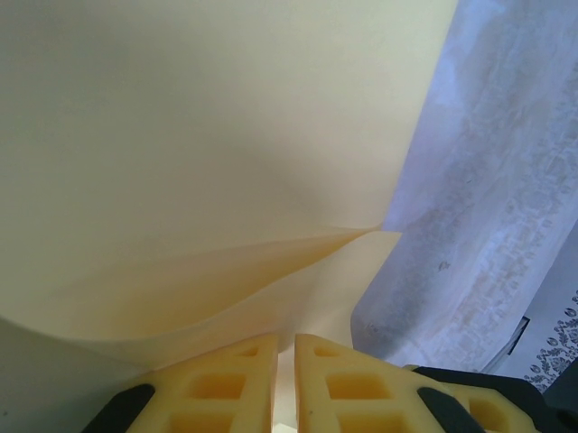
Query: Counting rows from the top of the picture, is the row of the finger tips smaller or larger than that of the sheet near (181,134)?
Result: larger
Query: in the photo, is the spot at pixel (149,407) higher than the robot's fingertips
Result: no
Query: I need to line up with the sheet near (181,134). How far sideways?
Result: 0.6 in to the left
